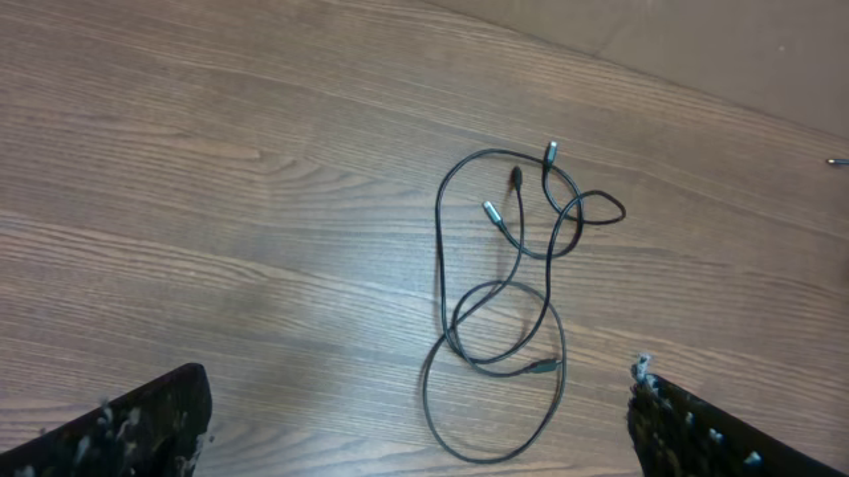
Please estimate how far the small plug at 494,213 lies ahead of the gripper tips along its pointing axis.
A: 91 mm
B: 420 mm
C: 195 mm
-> B
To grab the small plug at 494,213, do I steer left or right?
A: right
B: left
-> A
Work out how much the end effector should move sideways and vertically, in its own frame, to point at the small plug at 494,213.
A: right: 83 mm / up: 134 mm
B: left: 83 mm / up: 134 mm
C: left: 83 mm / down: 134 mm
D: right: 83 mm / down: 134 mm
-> D
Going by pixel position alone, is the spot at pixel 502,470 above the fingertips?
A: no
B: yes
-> A
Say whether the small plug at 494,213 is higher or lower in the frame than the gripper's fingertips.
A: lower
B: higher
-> B
